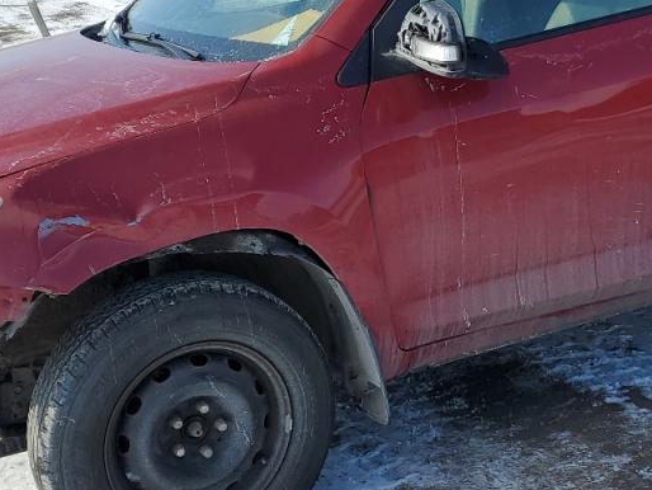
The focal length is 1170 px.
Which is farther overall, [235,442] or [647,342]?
[647,342]

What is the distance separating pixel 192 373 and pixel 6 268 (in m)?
0.54

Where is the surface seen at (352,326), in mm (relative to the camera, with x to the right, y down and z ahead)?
(72, 218, 3169)

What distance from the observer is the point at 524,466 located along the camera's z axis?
3492mm

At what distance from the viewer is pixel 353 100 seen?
3069 mm

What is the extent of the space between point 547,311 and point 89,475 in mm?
1371

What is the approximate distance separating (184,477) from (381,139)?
3.31 feet

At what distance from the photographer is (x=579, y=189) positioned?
3339 mm

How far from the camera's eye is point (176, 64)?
10.8ft

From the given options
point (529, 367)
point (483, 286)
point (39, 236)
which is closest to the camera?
point (39, 236)

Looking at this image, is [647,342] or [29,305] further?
[647,342]

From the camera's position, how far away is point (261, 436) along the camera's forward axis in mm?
3133

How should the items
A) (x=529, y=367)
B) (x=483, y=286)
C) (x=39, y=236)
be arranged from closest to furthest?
(x=39, y=236) → (x=483, y=286) → (x=529, y=367)

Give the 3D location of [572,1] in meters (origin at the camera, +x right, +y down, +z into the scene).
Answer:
(0.73, -0.72, 3.39)

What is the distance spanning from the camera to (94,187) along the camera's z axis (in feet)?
9.30

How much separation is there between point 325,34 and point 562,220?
2.87 ft

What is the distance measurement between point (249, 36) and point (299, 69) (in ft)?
1.24

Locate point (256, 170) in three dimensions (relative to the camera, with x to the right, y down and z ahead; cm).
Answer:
(-17, -19, 296)

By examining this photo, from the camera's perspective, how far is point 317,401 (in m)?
3.15

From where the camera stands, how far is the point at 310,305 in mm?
3355

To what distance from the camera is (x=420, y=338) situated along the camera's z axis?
10.8 ft

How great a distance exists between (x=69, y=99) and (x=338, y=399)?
1.52 m
